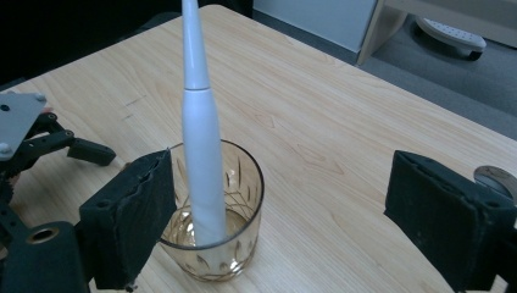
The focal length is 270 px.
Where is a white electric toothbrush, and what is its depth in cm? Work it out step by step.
Position in the image: (201, 151)
Edges: (181, 124), (217, 121)
Size in the image = √((217 − 181)² + (124 − 121)²) = 36 px
True size ≈ 2.1 cm
Distance from the camera = focal length × true size ÷ size in the image = 270 × 2.1 ÷ 36 = 15.8 cm
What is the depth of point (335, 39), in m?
1.39
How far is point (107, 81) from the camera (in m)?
0.38
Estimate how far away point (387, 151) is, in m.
0.31
